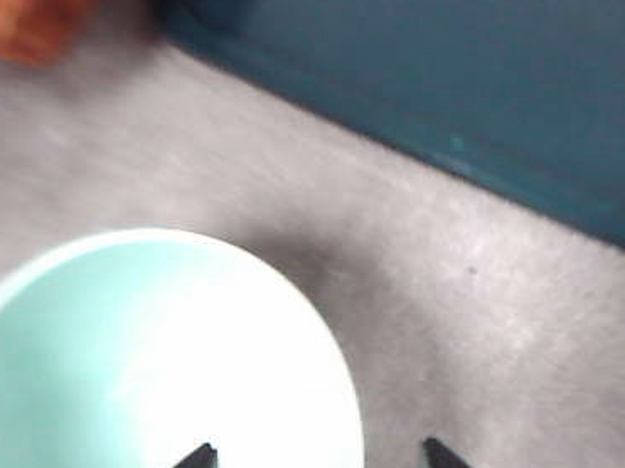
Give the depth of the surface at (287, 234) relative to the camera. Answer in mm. Approximately 255 millimetres.
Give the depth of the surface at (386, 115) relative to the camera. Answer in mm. Approximately 252 millimetres.
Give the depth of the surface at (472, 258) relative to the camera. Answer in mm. Approximately 239 millimetres.
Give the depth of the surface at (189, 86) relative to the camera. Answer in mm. Approximately 277 millimetres.
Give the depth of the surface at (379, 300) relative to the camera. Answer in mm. Approximately 242 millimetres.
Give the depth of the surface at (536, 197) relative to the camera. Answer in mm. Approximately 234 millimetres.
